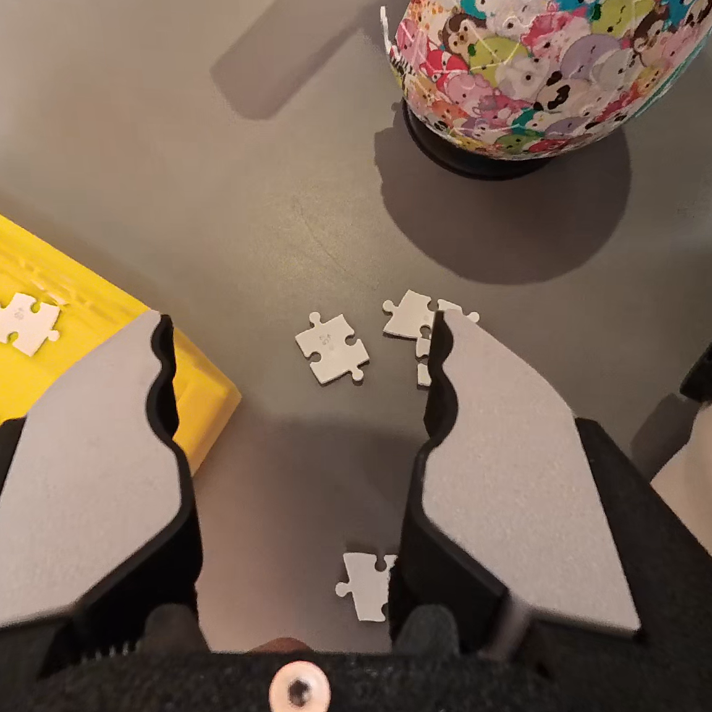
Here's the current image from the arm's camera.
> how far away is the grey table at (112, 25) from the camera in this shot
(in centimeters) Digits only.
27.6
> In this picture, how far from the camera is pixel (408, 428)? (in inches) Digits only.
9.4
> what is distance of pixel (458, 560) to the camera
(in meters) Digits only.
0.068
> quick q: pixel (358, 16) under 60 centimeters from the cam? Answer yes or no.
yes
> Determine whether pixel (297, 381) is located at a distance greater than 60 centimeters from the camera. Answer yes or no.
no
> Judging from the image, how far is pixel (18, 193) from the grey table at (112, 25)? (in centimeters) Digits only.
11.5
